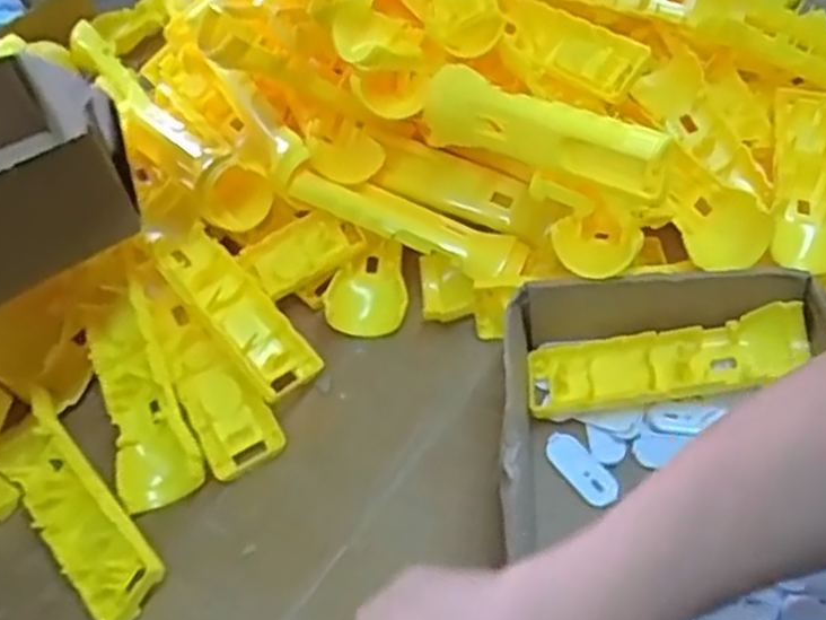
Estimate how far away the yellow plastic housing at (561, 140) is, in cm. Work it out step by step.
Endpoints: (424, 98), (664, 161)
True span ~ 14.8 cm
Apparent span = sqrt((664 - 424)**2 + (161 - 98)**2) = 248 px
Focal length ~ 810 px
Distance = focal length * true span / apparent span = 810 * 14.8 / 248 = 48.3 cm
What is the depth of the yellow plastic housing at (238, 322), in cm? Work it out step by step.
Endpoints: (173, 236), (300, 385)
True span ~ 12.2 cm
Apparent span = sqrt((300 - 173)**2 + (385 - 236)**2) = 196 px
Distance = focal length * true span / apparent span = 810 * 12.2 / 196 = 50.4 cm
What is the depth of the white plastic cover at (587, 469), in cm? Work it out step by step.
Endpoints: (548, 437), (614, 502)
True span ~ 5.3 cm
Apparent span = sqrt((614 - 548)**2 + (502 - 437)**2) = 93 px
Distance = focal length * true span / apparent span = 810 * 5.3 / 93 = 46.2 cm
